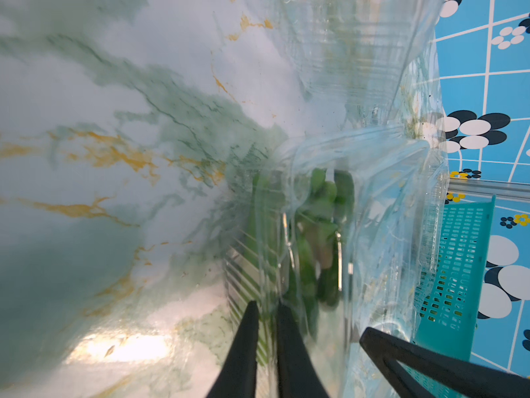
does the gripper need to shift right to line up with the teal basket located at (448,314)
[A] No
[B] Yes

[B]

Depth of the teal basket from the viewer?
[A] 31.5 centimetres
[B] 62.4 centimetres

[A]

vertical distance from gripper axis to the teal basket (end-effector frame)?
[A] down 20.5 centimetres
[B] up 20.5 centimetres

[A]

